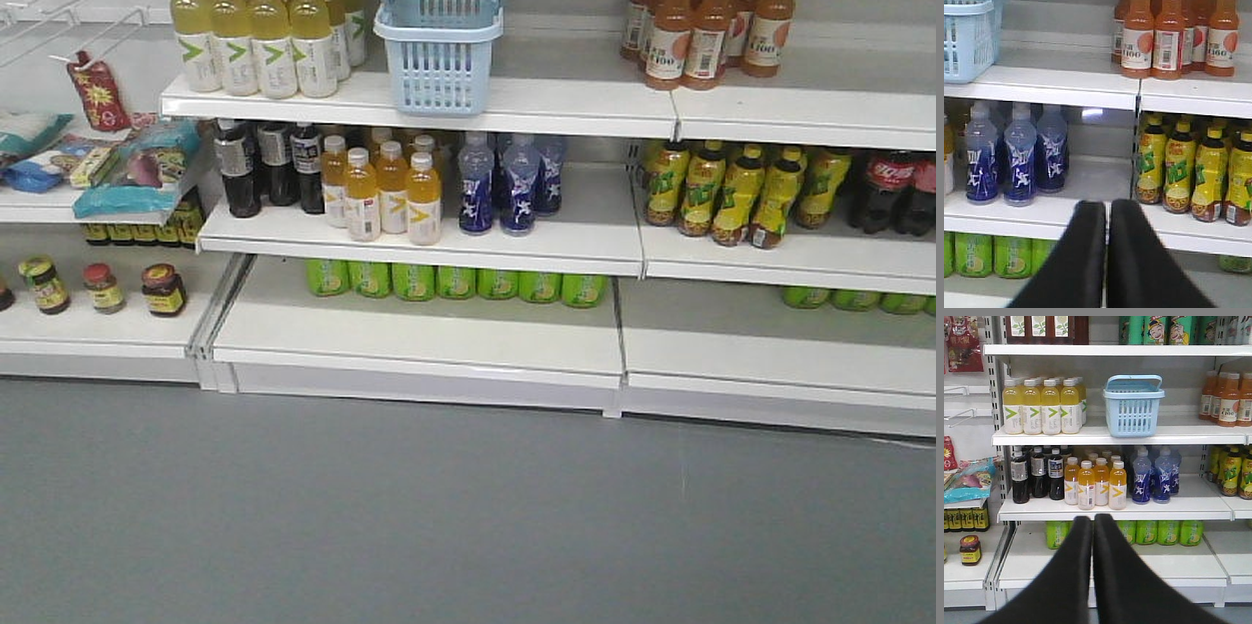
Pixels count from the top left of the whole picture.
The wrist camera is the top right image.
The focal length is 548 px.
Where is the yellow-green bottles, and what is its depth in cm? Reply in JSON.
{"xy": [1209, 171], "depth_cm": 114.7}
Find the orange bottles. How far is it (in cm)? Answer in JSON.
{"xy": [1170, 27], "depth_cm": 112.4}
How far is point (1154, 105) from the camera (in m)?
1.051
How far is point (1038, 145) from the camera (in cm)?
124.6
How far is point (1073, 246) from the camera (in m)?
0.094
